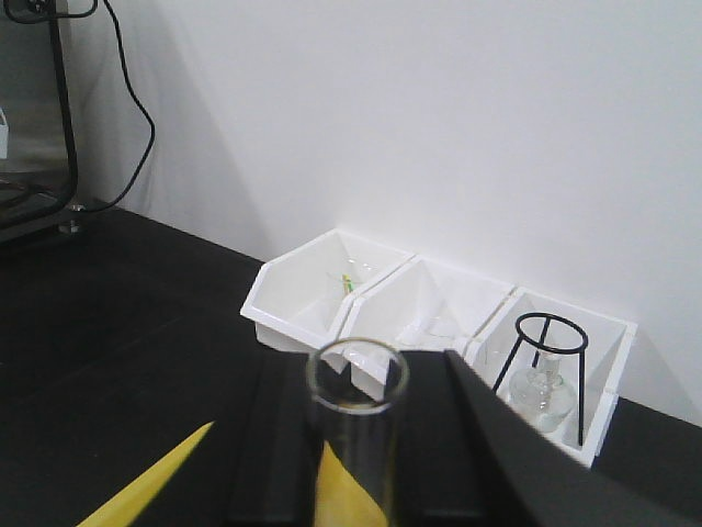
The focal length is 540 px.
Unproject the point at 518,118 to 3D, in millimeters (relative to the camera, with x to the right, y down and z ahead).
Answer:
(215, -167, 699)

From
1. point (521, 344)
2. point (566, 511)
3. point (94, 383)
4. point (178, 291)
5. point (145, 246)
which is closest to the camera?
point (566, 511)

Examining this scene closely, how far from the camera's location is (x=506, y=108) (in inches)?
27.71

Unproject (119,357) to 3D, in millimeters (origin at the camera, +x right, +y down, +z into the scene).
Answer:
(-316, 149, 746)

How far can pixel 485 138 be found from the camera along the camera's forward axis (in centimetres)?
73.2

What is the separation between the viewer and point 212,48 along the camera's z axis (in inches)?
37.05

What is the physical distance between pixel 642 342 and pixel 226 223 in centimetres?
73.6

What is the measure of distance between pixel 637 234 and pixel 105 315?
75.4 cm

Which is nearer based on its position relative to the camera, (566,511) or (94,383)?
(566,511)

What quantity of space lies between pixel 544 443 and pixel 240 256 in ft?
3.29

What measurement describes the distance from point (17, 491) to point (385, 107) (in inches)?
25.28

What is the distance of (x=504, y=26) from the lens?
2.211 ft

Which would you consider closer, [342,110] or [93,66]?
[342,110]

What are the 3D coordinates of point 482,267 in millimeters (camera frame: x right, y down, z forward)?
(192, 28, 796)

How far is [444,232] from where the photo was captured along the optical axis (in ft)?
2.66

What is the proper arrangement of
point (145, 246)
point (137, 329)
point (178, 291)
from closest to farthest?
point (137, 329)
point (178, 291)
point (145, 246)

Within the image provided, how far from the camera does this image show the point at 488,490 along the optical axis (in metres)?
0.08

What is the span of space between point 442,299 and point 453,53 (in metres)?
0.36

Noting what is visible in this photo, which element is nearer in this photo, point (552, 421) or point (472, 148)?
point (552, 421)

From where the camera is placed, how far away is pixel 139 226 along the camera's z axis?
45.56 inches

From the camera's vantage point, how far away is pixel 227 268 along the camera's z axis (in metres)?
1.01

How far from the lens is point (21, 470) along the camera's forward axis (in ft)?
1.85

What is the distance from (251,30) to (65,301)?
0.53 meters
